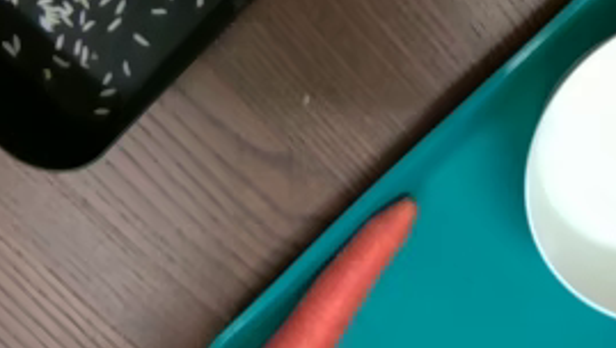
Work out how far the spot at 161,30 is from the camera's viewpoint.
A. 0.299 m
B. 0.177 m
A
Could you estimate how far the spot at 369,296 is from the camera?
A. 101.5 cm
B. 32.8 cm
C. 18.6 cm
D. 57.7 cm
B
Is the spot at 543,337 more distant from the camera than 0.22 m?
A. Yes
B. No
A
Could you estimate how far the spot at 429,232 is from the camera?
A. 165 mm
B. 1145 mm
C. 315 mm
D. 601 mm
C
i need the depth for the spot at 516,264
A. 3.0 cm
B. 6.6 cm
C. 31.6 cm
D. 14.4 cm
C
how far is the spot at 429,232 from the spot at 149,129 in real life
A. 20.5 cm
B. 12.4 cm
B
